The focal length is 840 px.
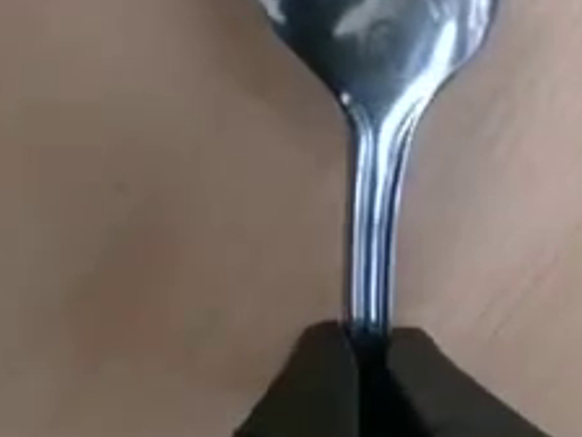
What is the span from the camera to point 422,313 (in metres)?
0.096

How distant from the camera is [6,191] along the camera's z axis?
8.8 centimetres

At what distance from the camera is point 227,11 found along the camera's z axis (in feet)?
0.285

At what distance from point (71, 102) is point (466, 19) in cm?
4.2

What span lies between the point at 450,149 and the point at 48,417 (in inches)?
2.09

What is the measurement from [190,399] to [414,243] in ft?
0.099

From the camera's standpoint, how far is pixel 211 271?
91 millimetres

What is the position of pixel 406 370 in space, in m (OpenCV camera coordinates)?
(0.012, 0.016, 0.088)

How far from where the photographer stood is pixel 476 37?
0.088 metres

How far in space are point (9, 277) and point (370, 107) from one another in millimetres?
42

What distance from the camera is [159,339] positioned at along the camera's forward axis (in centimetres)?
9.2

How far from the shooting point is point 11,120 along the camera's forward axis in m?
0.087

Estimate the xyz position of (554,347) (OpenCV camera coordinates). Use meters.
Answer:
(0.031, 0.015, 0.099)

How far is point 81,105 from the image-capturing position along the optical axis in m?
0.088

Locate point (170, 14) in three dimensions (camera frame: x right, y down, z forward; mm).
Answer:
(-13, -21, 87)

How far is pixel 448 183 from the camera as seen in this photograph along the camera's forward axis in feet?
0.311

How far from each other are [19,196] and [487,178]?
0.168 feet
